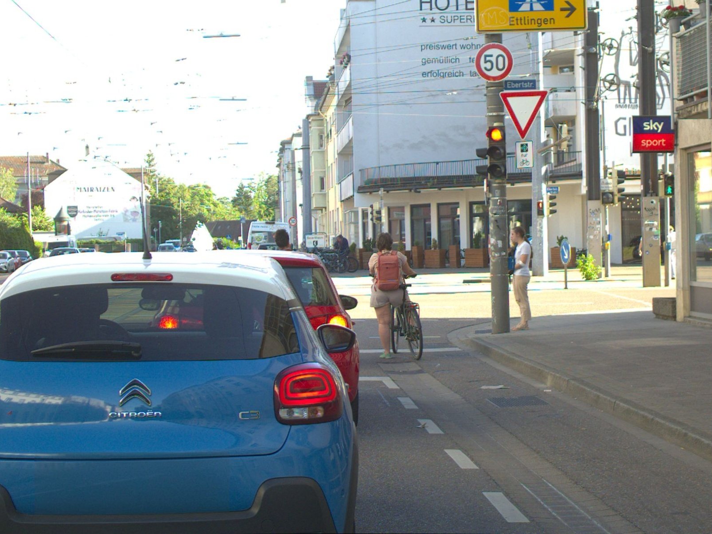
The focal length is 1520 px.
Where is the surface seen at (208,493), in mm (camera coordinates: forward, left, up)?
(5531, 533, -815)

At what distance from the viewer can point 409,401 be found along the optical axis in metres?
15.0

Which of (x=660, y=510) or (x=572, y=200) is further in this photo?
(x=572, y=200)

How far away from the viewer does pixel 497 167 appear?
7423cm

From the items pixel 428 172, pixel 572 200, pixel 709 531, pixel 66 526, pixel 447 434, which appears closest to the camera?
pixel 66 526

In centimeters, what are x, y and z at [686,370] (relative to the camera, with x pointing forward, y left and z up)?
(1564, -339, -106)

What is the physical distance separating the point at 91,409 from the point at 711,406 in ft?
26.6

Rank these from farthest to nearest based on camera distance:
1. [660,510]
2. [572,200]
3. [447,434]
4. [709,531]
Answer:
[572,200], [447,434], [660,510], [709,531]

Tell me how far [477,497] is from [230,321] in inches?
152

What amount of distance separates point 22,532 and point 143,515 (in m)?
0.45

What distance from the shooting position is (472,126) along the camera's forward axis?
74.1 metres

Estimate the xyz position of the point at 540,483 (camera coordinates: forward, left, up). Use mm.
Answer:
(9931, -1198, -1401)

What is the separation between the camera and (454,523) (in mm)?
8443

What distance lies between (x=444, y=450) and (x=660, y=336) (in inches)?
380

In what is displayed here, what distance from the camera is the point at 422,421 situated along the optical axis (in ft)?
43.7

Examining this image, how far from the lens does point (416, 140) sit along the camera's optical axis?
73893 mm

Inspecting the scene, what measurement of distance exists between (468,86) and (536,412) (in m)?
61.3

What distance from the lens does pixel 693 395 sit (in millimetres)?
13451

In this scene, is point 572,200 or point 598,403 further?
point 572,200

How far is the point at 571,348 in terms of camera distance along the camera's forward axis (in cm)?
1902

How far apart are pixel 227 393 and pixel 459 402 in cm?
961

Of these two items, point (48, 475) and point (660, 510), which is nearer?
point (48, 475)

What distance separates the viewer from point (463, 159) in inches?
2916
